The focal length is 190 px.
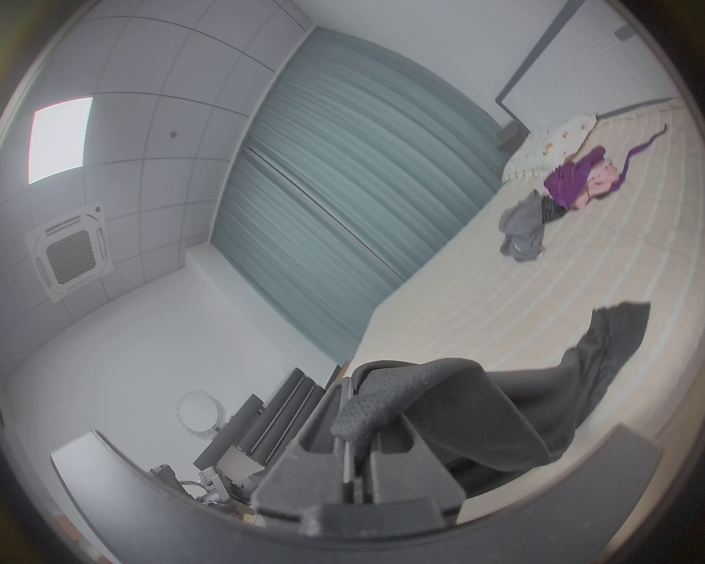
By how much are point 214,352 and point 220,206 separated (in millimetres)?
2037

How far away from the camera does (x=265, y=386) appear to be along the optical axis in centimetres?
220.3

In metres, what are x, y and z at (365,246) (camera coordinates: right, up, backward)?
(0.136, 0.367, -1.904)

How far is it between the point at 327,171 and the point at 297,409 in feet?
8.721

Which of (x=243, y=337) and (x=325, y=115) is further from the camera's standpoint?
(x=243, y=337)

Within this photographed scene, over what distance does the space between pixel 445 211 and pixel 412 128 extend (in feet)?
2.609

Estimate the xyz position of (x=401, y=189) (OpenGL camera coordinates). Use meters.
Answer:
(0.449, 0.840, -1.583)

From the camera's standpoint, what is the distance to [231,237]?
8.091 ft

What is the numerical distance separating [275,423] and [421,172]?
290.2 centimetres

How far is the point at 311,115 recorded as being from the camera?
151.0 cm

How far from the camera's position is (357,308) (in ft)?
7.335

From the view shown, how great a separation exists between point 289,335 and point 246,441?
4.809ft

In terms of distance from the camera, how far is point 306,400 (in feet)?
6.911

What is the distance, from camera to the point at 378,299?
2090mm

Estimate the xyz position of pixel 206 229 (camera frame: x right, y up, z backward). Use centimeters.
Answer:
(-222.4, 81.6, -242.7)

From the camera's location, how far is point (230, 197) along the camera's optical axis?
2206 millimetres

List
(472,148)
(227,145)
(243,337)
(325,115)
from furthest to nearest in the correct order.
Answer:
(243,337) → (227,145) → (325,115) → (472,148)

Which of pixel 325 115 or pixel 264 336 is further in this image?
pixel 264 336

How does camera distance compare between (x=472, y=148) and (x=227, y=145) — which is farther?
(x=227, y=145)

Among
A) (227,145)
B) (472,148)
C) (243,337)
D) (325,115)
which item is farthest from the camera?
(243,337)

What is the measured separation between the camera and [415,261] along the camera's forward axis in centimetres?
180.0

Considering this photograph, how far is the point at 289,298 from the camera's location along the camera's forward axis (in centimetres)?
253.4

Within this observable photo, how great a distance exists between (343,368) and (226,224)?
106.87 inches
